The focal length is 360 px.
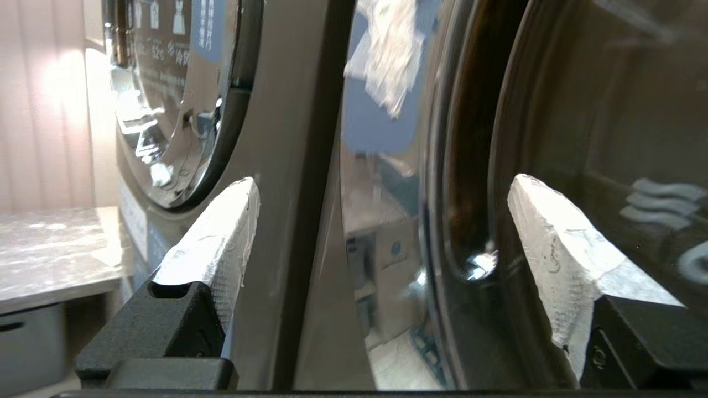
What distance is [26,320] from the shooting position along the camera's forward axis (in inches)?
38.75

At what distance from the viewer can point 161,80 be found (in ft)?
1.73

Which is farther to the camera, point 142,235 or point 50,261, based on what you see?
point 50,261

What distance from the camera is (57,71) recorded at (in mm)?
1154

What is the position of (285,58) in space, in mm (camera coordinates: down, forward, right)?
(-121, 313, -61)

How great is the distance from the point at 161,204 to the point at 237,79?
26.3 centimetres

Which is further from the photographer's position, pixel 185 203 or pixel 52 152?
pixel 52 152

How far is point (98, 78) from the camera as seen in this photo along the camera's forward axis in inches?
47.81

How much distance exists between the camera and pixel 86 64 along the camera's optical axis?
1187mm

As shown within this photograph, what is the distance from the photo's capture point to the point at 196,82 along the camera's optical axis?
1.321ft

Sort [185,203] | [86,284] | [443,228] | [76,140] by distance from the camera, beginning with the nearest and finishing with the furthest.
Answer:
[443,228] → [185,203] → [86,284] → [76,140]

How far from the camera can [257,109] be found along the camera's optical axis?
1.119 feet

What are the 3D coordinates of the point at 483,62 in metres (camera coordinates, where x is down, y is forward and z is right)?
(-0.065, 0.173, 0.061)

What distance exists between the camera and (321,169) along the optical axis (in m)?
0.34

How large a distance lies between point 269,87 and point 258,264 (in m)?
0.18

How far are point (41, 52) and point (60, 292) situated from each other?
75.5 centimetres

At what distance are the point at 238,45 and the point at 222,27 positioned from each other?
3.9 centimetres
